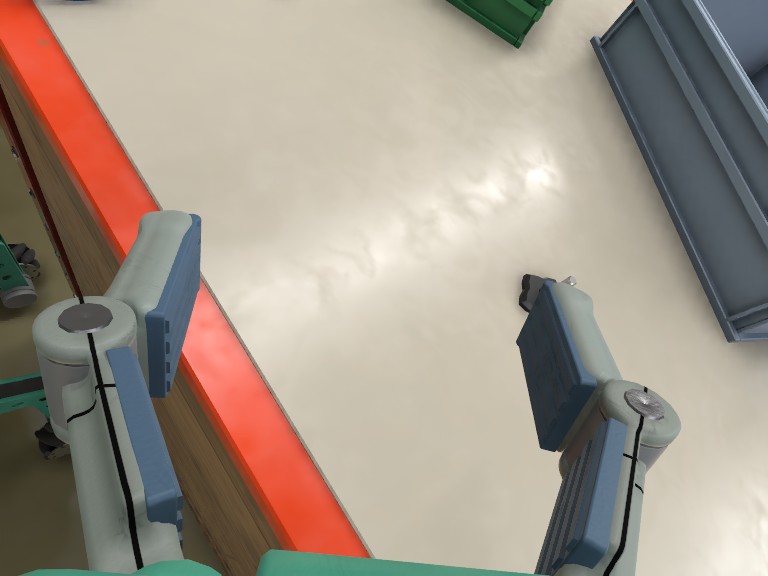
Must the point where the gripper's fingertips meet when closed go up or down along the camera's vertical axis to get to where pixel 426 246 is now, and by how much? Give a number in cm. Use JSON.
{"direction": "up", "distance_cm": 3.4}

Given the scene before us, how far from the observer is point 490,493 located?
0.986ft

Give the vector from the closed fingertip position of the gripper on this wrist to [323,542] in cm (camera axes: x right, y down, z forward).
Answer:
(-2.9, 13.3, 13.1)

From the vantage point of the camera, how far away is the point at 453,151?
1.392ft

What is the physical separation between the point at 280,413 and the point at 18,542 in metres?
0.95

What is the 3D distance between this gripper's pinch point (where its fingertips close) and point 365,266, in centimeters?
21.3

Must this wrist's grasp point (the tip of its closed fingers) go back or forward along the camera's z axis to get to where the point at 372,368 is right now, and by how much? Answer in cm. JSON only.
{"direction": "forward", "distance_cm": 18.1}

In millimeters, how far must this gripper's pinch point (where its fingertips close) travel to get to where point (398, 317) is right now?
205

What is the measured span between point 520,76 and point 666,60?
15.5 cm

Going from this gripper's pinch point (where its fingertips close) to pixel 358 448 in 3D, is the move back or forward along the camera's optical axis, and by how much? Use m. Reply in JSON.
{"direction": "forward", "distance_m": 0.156}

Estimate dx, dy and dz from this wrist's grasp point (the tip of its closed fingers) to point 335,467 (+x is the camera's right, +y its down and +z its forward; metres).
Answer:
(-0.025, 0.099, 0.146)

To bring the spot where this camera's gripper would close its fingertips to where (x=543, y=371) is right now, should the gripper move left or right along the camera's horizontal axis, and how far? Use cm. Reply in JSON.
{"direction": "right", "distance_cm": 4.2}

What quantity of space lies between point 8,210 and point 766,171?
4.607 ft

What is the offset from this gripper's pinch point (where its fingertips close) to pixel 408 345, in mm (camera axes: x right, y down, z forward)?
(19, 36, 197)

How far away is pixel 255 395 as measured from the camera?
0.28 meters

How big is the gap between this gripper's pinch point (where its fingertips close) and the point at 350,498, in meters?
0.18

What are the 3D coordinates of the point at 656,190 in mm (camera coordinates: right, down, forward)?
(291, -104, 516)

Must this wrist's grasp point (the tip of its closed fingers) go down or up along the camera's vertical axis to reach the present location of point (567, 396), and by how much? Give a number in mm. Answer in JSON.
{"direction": "down", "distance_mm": 21}

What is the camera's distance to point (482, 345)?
0.35 meters

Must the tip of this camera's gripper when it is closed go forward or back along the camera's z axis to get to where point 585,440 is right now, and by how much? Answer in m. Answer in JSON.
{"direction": "back", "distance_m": 0.028}
